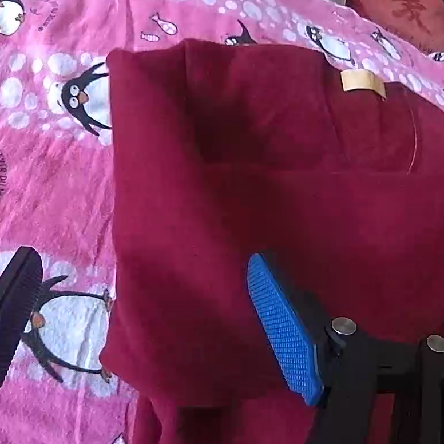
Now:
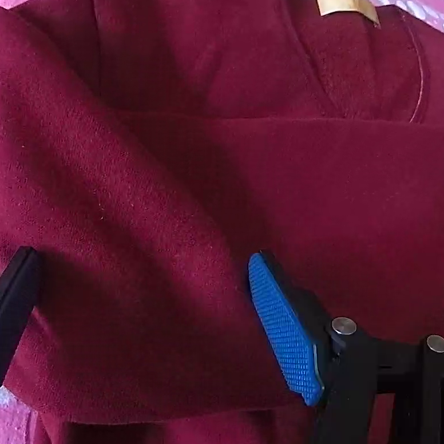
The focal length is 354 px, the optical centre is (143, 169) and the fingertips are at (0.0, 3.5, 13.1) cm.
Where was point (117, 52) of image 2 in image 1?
[202, 111]
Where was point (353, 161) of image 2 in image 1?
[365, 204]
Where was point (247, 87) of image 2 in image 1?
[292, 146]
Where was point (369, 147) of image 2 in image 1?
[377, 192]
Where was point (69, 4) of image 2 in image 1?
[169, 66]
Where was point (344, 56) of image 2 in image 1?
[359, 122]
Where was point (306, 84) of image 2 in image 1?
[332, 144]
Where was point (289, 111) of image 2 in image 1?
[321, 165]
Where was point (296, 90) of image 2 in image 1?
[325, 149]
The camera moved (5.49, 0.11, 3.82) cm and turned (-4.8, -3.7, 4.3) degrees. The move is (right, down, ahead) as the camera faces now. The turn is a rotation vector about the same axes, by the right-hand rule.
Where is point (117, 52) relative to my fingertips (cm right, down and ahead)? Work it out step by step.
Same point in image 1: (202, 111)
Lens distortion: small
Without the rotation = (202, 111) rotated by (4.8, 3.7, -4.3) degrees = (221, 74)
Shift in x = 221 - 117 = 104 px
Pixels from centre = 221 - 143 = 78 px
Depth = (focal length * move right - pixels from centre * move ahead) / shift = (354 * 5.49 - 78 * 3.82) / 104 = (1943.46 - 297.96) / 104 = 1645.5 / 104 = 15.8 cm
Right of the camera: about -1.2 cm
Down from the camera: about -5.4 cm
Offset = (right, down, depth) - fingertips = (-1.2, -5.4, 15.8) - (0.0, 3.5, 13.1) = (-1.2, -8.9, 2.7) cm
Is that point where the fingertips would close? no
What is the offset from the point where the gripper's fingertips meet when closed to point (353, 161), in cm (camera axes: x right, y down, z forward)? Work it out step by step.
Same point in image 1: (365, 204)
Lens distortion: too large to triangulate
Depth: about 13.8 cm
Right of the camera: about 9.4 cm
Down from the camera: about -0.4 cm
Offset = (right, down, depth) - fingertips = (9.4, -0.4, 13.8) - (0.0, 3.5, 13.1) = (9.4, -3.9, 0.7) cm
Is that point where the fingertips would close? no
